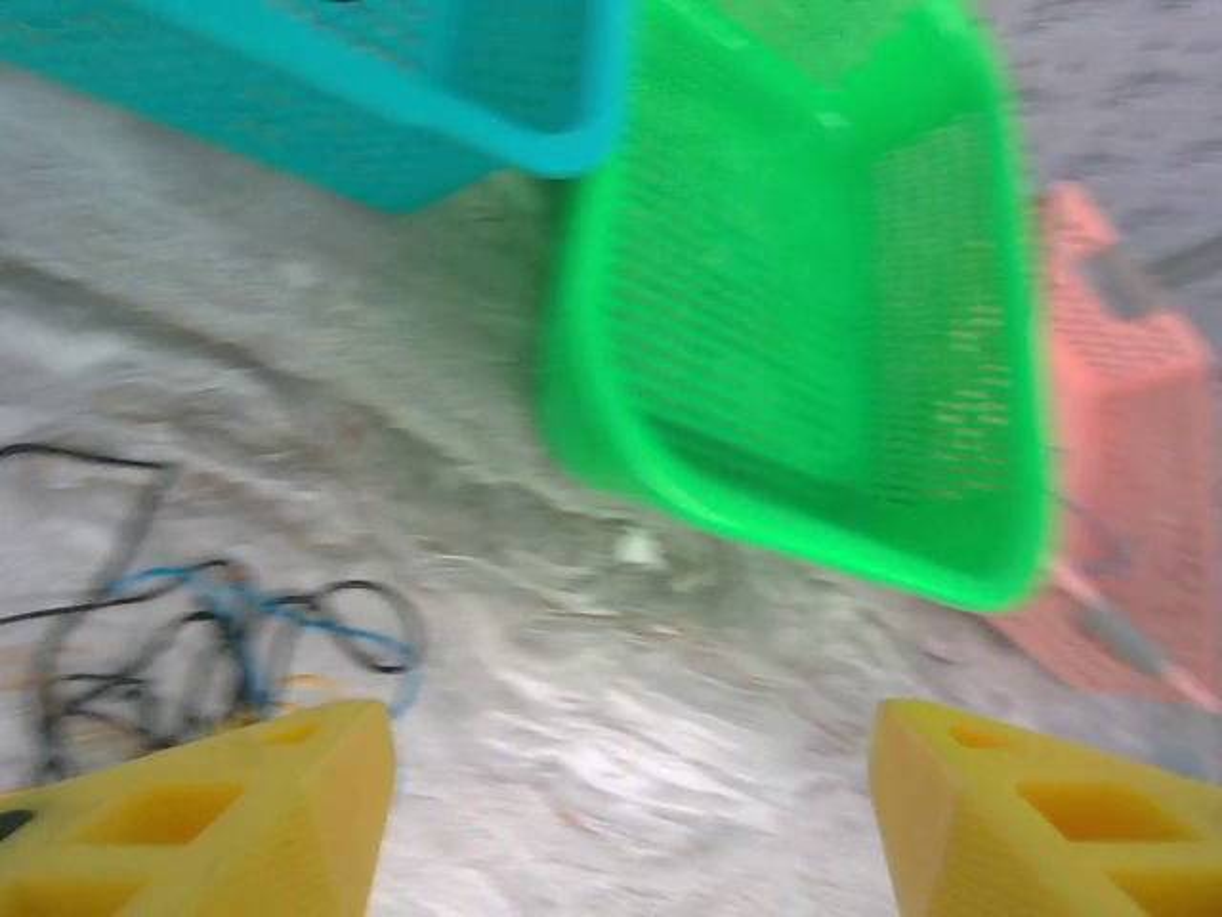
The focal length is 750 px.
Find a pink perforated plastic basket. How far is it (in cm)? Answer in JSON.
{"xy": [1131, 363], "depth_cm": 59.2}
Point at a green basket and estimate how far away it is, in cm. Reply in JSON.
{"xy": [795, 362], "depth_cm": 42.1}
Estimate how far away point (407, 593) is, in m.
0.274
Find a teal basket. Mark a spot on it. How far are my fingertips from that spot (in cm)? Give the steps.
Where the fingertips would meet: at (630, 741), depth ≈ 9.3 cm
Teal basket: at (388, 104), depth ≈ 19.9 cm
Forward = object depth − fingertip depth = 19.9 − 9.3 = 10.6 cm
Right of the fingertips ≈ -6.3 cm
Down from the fingertips ≈ -13.0 cm
Straight-line distance = √(forward² + right² + down²) = √(10.6² + (-6.3)² + (-13.0)²) = 17.9 cm
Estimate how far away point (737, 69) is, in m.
0.459
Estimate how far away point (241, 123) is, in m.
0.247
